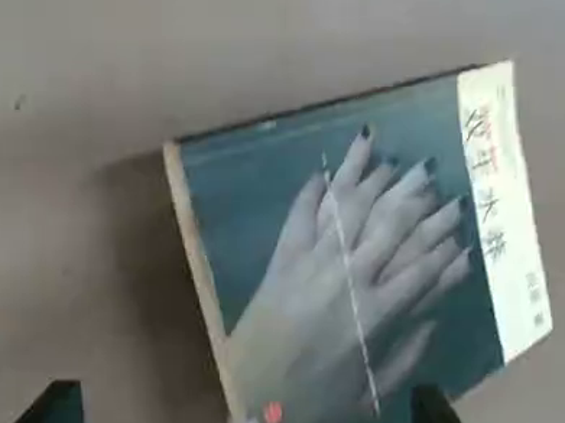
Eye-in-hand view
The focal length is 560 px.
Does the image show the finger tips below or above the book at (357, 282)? Below.
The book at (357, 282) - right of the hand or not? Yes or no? Yes.
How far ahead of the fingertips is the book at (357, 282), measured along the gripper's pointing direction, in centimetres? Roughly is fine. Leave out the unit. 10
